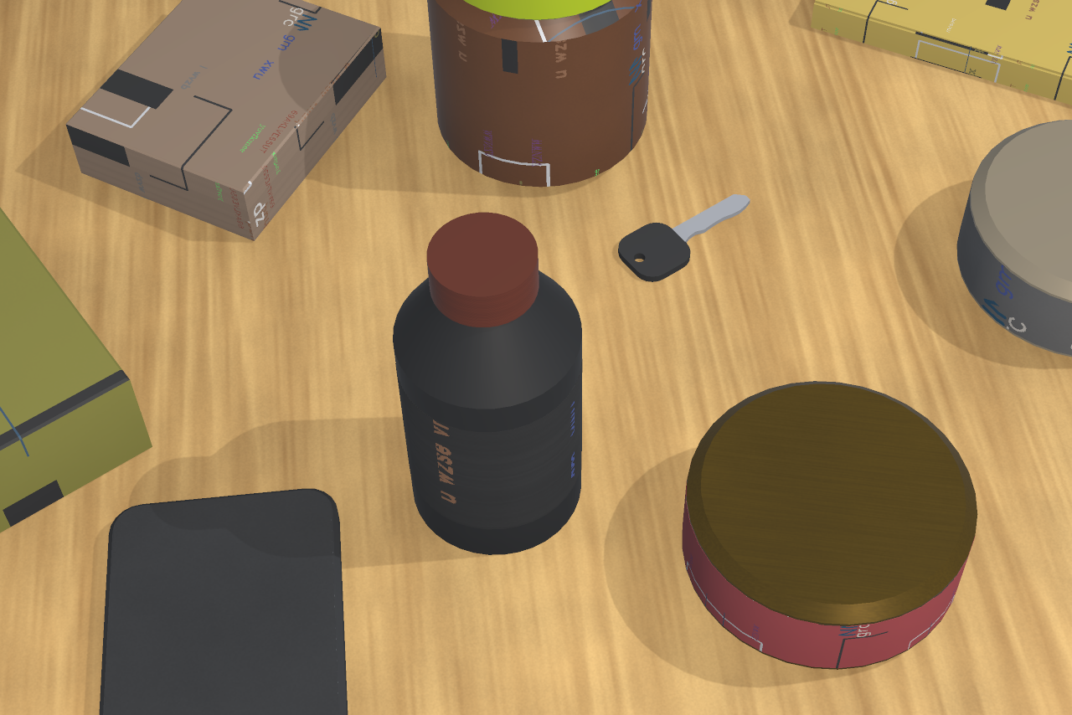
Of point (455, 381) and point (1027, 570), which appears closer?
point (455, 381)

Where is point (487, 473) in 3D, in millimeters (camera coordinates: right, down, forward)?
(-14, 33, 504)

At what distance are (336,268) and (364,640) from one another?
0.484 ft

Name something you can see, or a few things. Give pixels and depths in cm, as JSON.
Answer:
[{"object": "bottle", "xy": [491, 389], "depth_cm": 47.7}, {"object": "box", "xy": [229, 107], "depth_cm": 62.4}]

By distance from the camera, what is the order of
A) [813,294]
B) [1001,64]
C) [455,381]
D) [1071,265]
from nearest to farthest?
[455,381]
[1071,265]
[813,294]
[1001,64]

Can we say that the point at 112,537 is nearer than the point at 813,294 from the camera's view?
Yes

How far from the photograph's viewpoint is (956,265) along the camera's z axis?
0.608 m

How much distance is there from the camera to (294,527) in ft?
1.764

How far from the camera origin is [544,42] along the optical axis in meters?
0.572

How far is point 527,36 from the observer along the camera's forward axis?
1.875 ft

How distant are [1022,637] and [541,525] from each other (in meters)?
0.147

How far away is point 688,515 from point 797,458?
0.122ft

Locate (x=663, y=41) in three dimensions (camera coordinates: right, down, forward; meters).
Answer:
(0.050, -0.123, 0.680)

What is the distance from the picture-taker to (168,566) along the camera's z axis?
53.0cm

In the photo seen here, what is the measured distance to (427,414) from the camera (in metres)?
0.492

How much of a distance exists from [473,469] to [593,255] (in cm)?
13.5

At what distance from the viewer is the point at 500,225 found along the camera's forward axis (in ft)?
1.557

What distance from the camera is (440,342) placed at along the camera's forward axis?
47.7 cm
